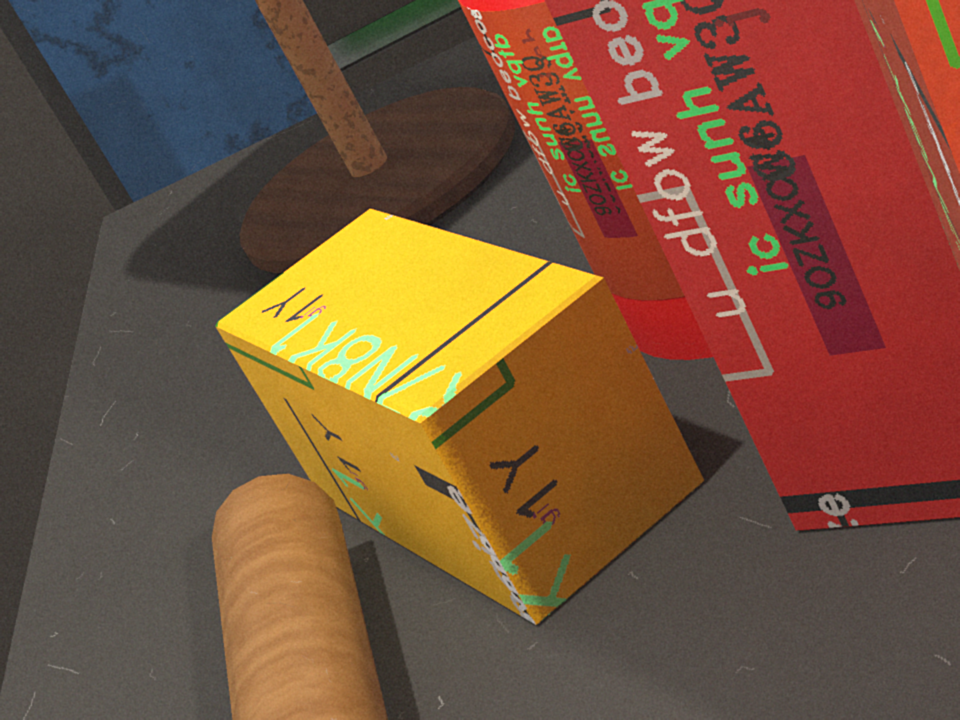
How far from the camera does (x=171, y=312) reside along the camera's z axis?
0.519 meters

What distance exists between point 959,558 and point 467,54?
0.321 meters

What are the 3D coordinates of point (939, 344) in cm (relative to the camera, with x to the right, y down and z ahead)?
(6.8, -0.2, 28.3)

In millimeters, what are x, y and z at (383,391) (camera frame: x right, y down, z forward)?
(-16, 5, 322)

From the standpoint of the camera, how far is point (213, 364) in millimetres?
479

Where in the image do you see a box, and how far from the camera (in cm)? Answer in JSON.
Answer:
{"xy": [466, 405], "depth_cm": 31.3}

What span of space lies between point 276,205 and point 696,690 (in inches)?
10.34

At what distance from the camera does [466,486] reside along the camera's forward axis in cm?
31.6

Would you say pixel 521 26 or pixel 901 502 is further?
pixel 521 26

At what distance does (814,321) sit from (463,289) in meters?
0.074

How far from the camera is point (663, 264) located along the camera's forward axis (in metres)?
0.367

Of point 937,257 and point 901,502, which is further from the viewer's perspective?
point 901,502

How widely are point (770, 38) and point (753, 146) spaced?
0.71 inches

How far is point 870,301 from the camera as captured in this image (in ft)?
0.930

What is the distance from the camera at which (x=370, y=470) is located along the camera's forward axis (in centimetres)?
35.3

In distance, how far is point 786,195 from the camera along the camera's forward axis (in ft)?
0.910

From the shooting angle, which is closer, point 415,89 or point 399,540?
point 399,540

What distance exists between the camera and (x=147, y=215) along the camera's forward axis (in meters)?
0.592
